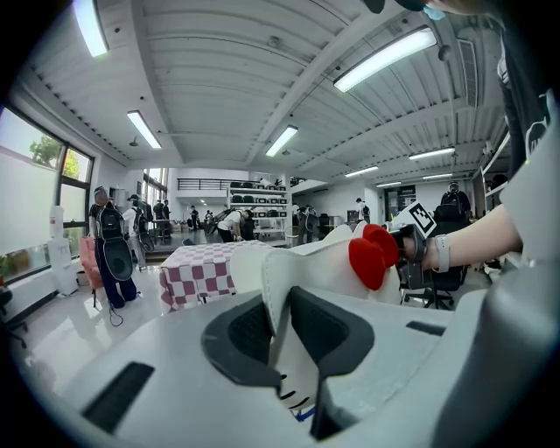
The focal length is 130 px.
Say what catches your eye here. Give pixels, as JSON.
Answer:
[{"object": "bow", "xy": [374, 255]}]

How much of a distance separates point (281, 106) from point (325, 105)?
75.7 centimetres

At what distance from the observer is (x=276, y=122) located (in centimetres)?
212.5

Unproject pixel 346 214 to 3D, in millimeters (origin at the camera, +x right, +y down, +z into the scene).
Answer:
(3061, -380, 5913)

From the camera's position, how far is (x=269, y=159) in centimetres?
413.7

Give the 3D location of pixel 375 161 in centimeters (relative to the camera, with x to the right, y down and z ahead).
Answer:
(328.5, -214.5, 380.3)

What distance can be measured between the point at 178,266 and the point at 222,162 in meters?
4.073

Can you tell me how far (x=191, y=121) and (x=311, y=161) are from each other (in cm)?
361.2

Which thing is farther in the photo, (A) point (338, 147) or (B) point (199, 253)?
(A) point (338, 147)

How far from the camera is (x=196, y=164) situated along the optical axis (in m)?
3.474

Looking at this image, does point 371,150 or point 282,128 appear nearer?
point 282,128

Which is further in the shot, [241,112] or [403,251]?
[241,112]

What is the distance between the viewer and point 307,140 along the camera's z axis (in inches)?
117.22

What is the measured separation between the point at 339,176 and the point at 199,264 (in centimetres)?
619.4

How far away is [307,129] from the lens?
8.341 ft

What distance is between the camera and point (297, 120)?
2.220 metres

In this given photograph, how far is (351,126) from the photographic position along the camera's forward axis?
2.277m

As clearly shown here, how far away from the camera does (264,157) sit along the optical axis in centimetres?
391.7
